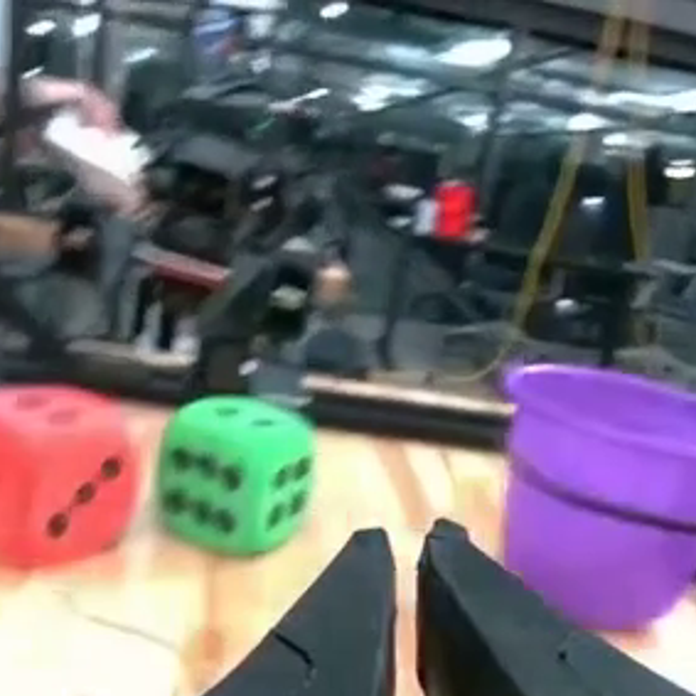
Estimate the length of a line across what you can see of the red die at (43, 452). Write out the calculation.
True size ~ 10.7 cm
Edges: (43, 387), (43, 564)
Size in the image = 564 - 387 = 177 px
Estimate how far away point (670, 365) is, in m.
4.84
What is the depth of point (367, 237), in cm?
436.5
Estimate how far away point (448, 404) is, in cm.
85.5
